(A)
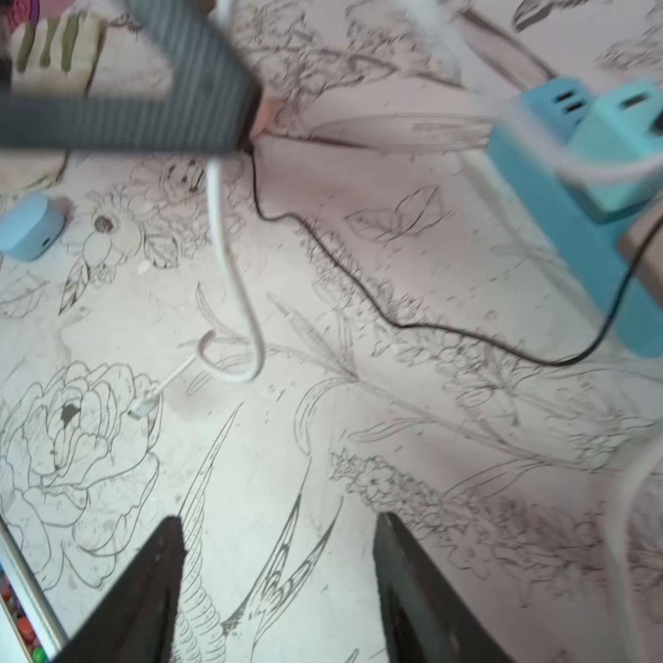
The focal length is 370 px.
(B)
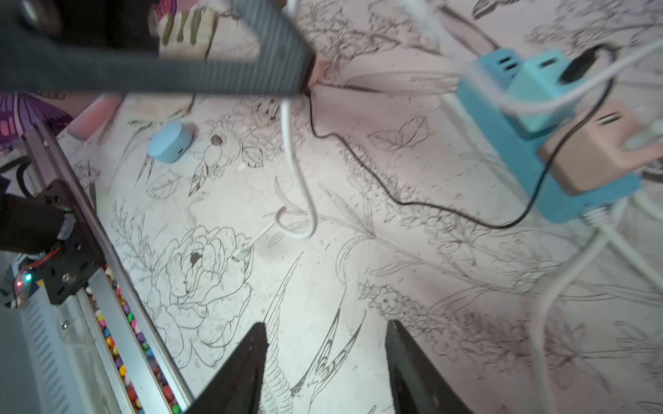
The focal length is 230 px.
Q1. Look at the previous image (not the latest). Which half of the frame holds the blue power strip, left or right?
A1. Right

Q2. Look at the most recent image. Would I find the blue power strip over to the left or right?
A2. Right

